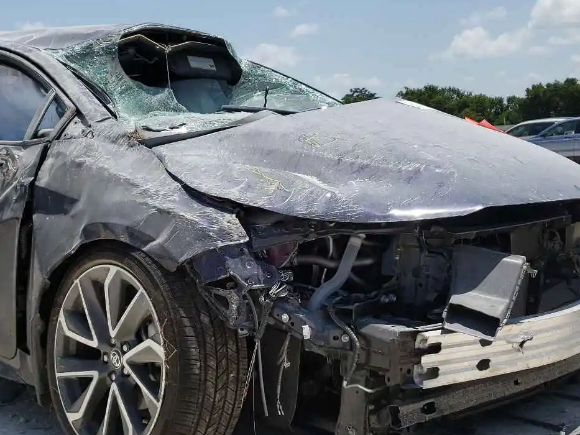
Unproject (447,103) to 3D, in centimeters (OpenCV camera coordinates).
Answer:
(1294, -940, 6190)

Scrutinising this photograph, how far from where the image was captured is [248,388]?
2.75 metres

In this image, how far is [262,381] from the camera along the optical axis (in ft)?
8.79

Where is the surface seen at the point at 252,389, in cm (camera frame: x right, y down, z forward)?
(-14, 65, 276)

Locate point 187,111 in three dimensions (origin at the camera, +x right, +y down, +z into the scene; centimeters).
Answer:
(-50, -51, 354)

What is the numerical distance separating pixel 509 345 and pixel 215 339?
1.02 metres

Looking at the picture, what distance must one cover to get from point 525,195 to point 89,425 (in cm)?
191

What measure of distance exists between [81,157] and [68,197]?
17 centimetres

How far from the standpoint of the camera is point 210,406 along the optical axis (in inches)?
101

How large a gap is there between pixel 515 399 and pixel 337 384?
2.68 ft

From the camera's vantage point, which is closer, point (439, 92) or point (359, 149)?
point (359, 149)

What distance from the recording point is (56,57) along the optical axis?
3.35m

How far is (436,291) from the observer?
266 cm

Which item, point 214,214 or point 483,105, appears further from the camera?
point 483,105

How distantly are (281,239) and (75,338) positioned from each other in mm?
943

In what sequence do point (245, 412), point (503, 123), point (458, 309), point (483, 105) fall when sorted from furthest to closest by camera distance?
point (483, 105), point (503, 123), point (245, 412), point (458, 309)

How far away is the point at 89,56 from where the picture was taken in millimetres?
3417

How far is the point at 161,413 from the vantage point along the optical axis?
2.58 m

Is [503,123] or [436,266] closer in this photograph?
[436,266]

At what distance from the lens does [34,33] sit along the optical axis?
3.79 metres

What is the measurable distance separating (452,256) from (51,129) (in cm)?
174

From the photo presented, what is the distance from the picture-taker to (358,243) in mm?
2613

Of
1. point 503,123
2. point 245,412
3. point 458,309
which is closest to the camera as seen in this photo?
point 458,309
